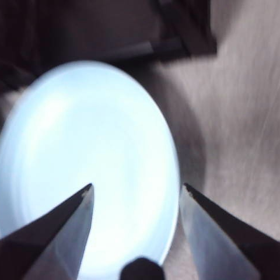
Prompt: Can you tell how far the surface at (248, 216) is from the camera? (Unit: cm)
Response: I'd estimate 17.4 centimeters.

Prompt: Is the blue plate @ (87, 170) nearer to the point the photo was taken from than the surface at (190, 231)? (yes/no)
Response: no

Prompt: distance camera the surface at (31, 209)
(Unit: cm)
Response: It's roughly 27.7 centimeters from the lens.

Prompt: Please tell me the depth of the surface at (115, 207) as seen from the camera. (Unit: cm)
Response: It's roughly 22.5 centimeters from the lens.

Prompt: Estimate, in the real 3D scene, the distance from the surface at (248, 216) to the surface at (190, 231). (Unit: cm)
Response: Looks like 7.8 centimeters.

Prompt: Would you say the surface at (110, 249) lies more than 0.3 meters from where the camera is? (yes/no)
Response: no

